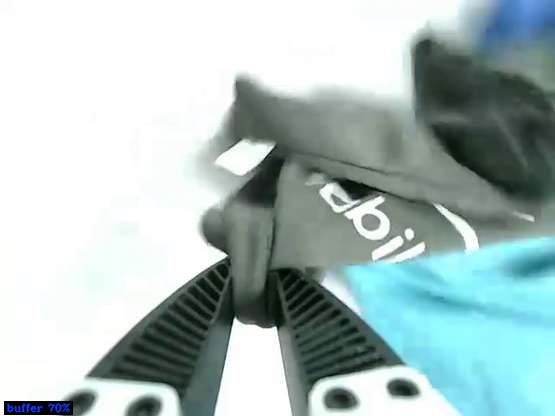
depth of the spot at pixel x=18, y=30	26.7 centimeters
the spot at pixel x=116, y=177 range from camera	26.3 centimeters
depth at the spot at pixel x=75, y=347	26.5 centimeters
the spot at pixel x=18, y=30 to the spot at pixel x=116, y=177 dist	12.2 centimeters
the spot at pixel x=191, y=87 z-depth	26.1 centimeters
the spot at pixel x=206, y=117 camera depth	26.0 centimeters
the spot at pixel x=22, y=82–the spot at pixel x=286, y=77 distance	17.7 centimeters
